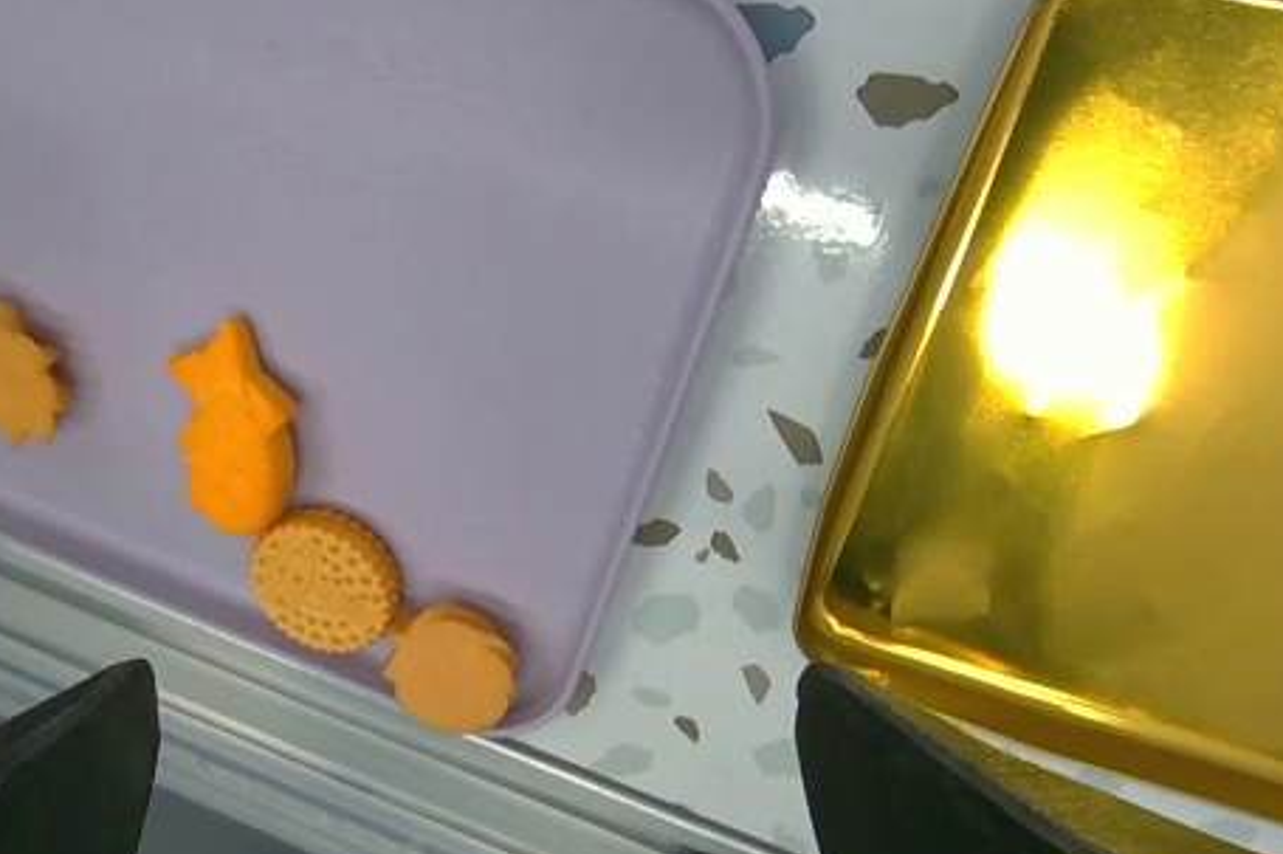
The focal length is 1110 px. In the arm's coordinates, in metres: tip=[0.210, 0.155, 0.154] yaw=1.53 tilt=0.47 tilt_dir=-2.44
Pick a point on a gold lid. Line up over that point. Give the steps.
Gold lid: at (1140, 395)
Spot straight below the gripper: (676, 335)
Error right in the picture ≈ 0.103 m
Error up in the picture ≈ -0.002 m
Picture right, in the arm's axes = (cos(yaw), sin(yaw)) = (cos(1.53), sin(1.53)) = (0.041, 0.999)
Picture up, in the arm's axes = (-sin(yaw), cos(yaw)) = (-0.999, 0.041)
Move = error right × picture right + error up × picture up = 0.103 × (0.041, 0.999) + (-0.002) × (-0.999, 0.041) = (0.006, 0.103) m
Goal = tip + move = (0.210, 0.155) + (0.006, 0.103) = (0.216, 0.258) m
Distance to move = √(0.006² + 0.103²) = 0.103 m
Lined up already (within 0.02 m)? 0.103 ≥ 0.02, so no
